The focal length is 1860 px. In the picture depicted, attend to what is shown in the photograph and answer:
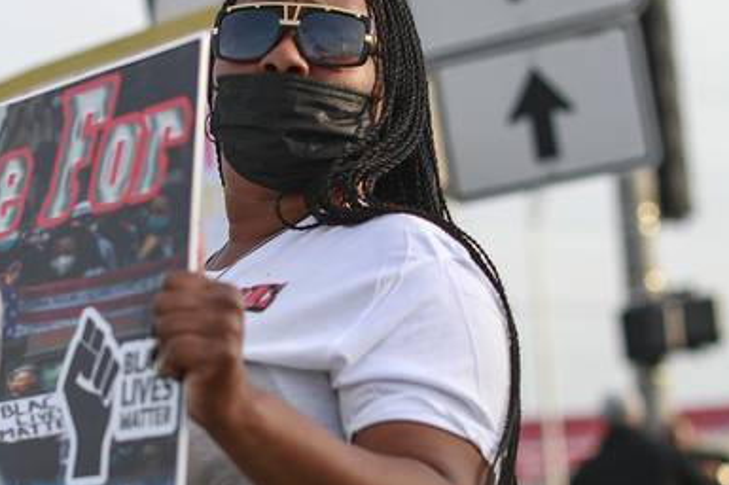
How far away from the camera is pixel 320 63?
204 centimetres

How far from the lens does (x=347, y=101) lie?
80.3 inches

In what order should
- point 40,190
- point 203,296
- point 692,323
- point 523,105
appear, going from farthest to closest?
1. point 692,323
2. point 523,105
3. point 40,190
4. point 203,296

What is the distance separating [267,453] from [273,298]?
31 centimetres

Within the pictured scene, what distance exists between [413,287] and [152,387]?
0.30 m

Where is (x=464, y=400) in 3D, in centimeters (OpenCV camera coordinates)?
(10, 15, 180)

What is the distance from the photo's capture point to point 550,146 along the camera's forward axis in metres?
5.47

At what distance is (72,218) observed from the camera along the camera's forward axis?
1887 mm

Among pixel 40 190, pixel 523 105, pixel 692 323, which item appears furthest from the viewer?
pixel 692 323

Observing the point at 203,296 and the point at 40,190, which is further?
the point at 40,190

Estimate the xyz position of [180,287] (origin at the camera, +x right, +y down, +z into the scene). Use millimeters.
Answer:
(-165, 40, 1661)

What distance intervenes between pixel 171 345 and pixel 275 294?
11.8 inches

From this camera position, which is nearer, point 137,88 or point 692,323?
point 137,88

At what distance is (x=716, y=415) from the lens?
147 feet

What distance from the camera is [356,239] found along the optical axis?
75.7 inches

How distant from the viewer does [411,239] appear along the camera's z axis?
1901 mm

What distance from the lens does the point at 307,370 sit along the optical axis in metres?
1.86

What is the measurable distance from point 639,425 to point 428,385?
8.17m

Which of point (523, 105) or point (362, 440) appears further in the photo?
point (523, 105)

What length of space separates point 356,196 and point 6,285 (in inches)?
15.3

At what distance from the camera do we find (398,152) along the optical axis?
6.84 ft

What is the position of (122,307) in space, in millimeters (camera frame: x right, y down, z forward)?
(-232, 62, 1769)

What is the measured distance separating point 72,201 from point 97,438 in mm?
270
